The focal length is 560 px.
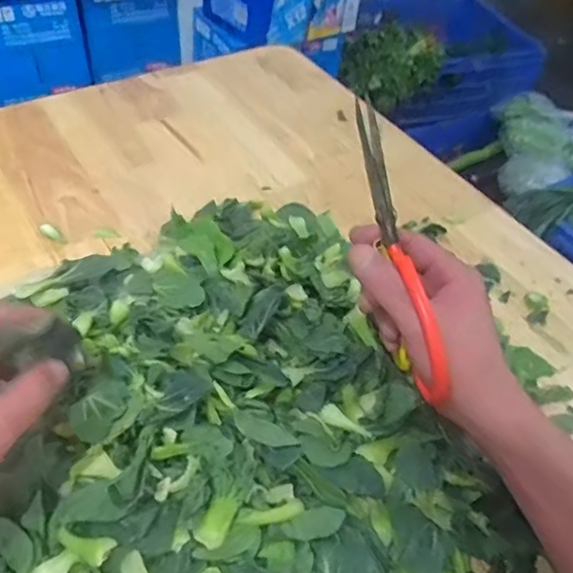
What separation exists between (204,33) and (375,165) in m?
1.143

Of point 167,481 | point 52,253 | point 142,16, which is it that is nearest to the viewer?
point 167,481

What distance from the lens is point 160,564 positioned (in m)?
0.318

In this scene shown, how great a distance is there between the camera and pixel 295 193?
0.640m

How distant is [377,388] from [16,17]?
1200mm

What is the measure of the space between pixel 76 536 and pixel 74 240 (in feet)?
1.062

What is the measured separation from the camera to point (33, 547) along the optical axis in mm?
308

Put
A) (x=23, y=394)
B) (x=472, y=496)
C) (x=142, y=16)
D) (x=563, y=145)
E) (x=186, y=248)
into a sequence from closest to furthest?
1. (x=23, y=394)
2. (x=472, y=496)
3. (x=186, y=248)
4. (x=142, y=16)
5. (x=563, y=145)

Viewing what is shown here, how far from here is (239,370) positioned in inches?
15.18

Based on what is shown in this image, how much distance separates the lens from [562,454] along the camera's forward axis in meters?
0.345

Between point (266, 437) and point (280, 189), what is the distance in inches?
14.05

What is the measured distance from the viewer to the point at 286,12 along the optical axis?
3.959ft

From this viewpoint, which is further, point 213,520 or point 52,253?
point 52,253

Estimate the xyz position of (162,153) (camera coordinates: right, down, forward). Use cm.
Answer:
(-14.7, -15.8, 66.8)

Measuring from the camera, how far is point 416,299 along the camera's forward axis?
0.342 meters

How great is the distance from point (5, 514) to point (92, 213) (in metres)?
0.350

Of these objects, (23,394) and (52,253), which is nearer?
(23,394)

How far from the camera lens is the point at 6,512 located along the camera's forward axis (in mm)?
311

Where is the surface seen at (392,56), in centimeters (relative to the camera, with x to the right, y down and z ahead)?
(29.1, -63.1, 154.8)

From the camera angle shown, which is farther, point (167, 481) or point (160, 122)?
point (160, 122)

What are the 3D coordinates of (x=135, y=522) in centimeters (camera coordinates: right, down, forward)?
(-8.5, 13.2, 31.6)

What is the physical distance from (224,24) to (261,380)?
3.635 feet

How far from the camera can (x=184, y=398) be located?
1.164 feet
